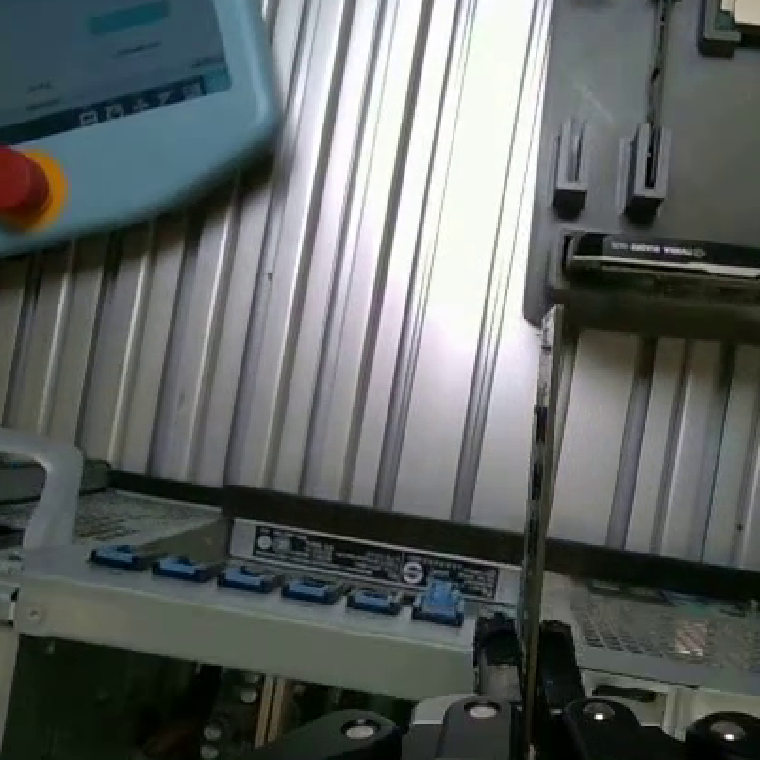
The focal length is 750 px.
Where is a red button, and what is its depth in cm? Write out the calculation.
Position in the image: (8, 180)
Opposite edges: (11, 149), (11, 214)
Size in pixels = 214 - 149 = 65 px
True size ≈ 2.8 cm
Distance = focal length * true size / size in pixels = 750 * 2.8 / 65 = 32.3 cm
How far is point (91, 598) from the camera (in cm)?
20.7
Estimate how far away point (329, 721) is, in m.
0.104
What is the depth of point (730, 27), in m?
0.352
